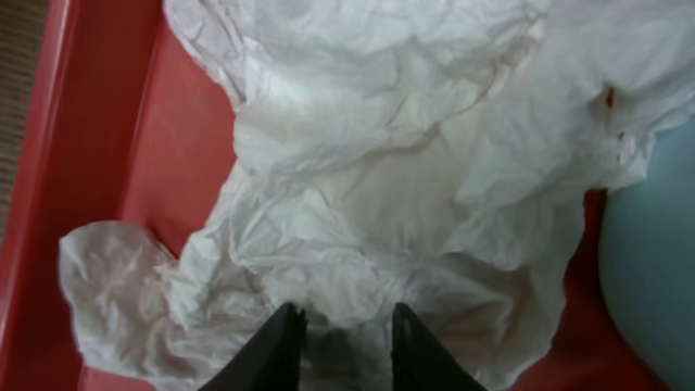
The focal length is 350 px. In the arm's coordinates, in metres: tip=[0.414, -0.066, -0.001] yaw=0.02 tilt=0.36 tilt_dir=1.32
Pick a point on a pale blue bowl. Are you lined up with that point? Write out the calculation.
Pale blue bowl: at (652, 250)
Going straight down, the gripper lands at: (344, 319)
Error right in the picture ≈ 0.073 m
Error up in the picture ≈ 0.022 m
Picture right, in the arm's axes = (cos(yaw), sin(yaw)) = (cos(0.02), sin(0.02)) = (1.000, 0.020)
Picture up, in the arm's axes = (-sin(yaw), cos(yaw)) = (-0.020, 1.000)
Move = error right · picture right + error up · picture up = 0.073 · (1.000, 0.020) + 0.022 · (-0.020, 1.000) = (0.073, 0.023) m
Target = tip + move = (0.414, -0.066) + (0.073, 0.023) = (0.487, -0.043) m
Length of the move = √(0.073² + 0.023²) = 0.077 m
Lined up (within 0.02 m)? 0.077 ≥ 0.02, so no
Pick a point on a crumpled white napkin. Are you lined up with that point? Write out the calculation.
Crumpled white napkin: at (379, 163)
Going straight down, the gripper lands at: (344, 319)
Error right in the picture ≈ 0.010 m
Error up in the picture ≈ 0.042 m
Picture right, in the arm's axes = (cos(yaw), sin(yaw)) = (cos(0.02), sin(0.02)) = (1.000, 0.020)
Picture up, in the arm's axes = (-sin(yaw), cos(yaw)) = (-0.020, 1.000)
Move = error right · picture right + error up · picture up = 0.010 · (1.000, 0.020) + 0.042 · (-0.020, 1.000) = (0.009, 0.042) m
Target = tip + move = (0.414, -0.066) + (0.009, 0.042) = (0.423, -0.024) m
Length of the move = √(0.009² + 0.042²) = 0.043 m
Lined up (within 0.02 m)? 0.043 ≥ 0.02, so no
